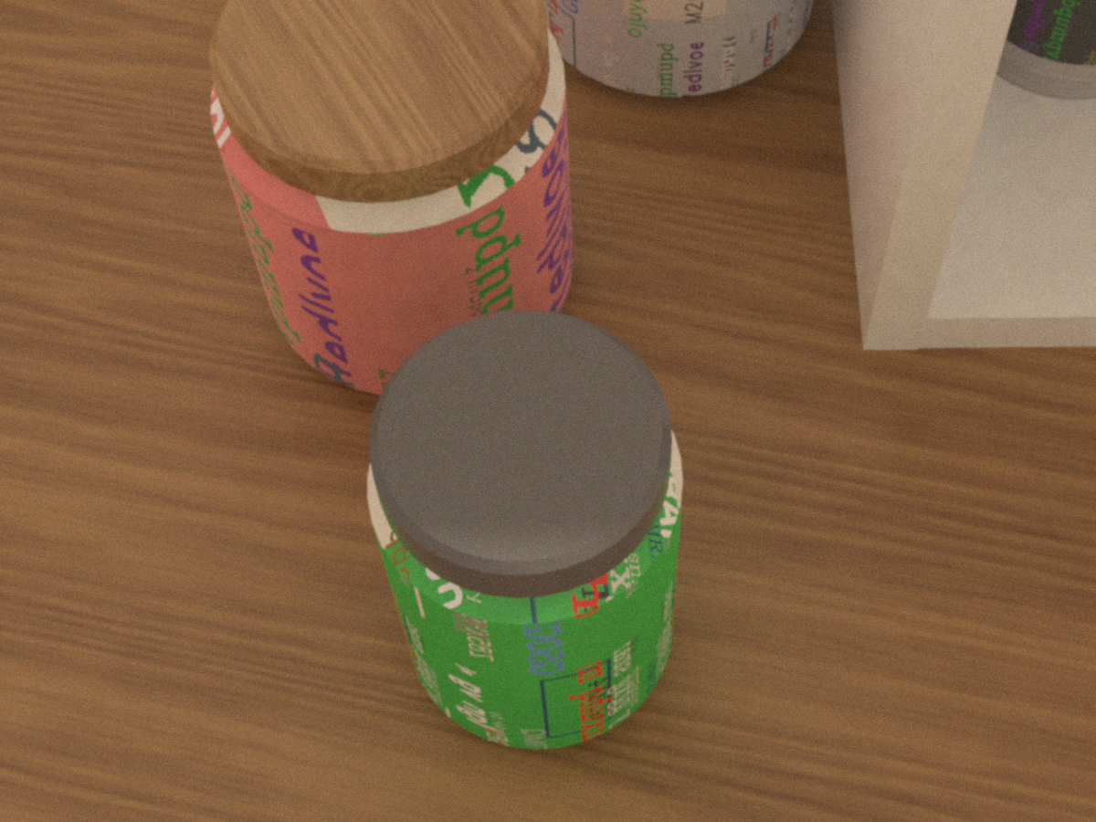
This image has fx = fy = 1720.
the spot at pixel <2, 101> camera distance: 52.8 cm
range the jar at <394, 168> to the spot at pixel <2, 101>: 20.1 cm
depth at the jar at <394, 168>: 38.4 cm
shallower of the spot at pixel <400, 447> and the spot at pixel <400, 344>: the spot at pixel <400, 447>
